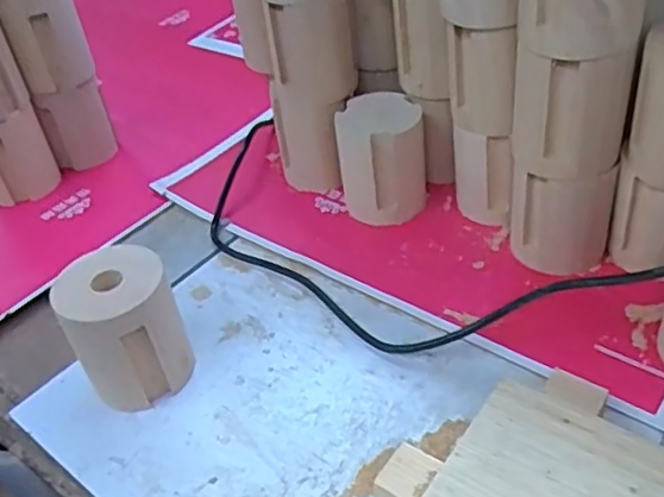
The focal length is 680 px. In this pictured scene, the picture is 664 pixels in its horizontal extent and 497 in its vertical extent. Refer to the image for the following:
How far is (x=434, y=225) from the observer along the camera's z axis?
0.65 m

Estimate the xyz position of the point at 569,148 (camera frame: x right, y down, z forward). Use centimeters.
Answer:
(17.2, -7.3, 49.5)

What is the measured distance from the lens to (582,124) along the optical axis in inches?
18.86

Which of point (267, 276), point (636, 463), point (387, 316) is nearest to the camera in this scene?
point (636, 463)

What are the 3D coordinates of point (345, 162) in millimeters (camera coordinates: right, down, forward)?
(13, -81, 641)

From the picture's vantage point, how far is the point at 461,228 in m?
0.64

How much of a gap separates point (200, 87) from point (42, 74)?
26.5 cm

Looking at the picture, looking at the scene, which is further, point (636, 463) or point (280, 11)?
point (280, 11)

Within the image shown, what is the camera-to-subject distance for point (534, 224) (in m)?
0.57

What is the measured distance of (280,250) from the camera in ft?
2.13

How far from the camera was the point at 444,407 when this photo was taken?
19.40 inches

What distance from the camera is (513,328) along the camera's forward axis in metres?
0.53

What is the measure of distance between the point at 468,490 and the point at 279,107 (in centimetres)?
42.0

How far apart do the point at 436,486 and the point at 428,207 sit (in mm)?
320

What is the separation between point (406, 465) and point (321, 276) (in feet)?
0.72

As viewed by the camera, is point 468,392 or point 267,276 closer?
point 468,392

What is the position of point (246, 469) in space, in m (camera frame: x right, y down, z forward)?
(-0.058, 0.152, 0.470)

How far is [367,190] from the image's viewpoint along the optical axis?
25.13 inches

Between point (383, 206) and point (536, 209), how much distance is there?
145 mm

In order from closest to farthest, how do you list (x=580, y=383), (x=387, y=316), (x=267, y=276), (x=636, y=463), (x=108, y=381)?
(x=636, y=463) → (x=580, y=383) → (x=108, y=381) → (x=387, y=316) → (x=267, y=276)

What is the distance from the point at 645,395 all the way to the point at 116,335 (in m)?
0.37

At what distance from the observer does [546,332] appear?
530mm

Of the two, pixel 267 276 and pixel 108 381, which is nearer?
pixel 108 381
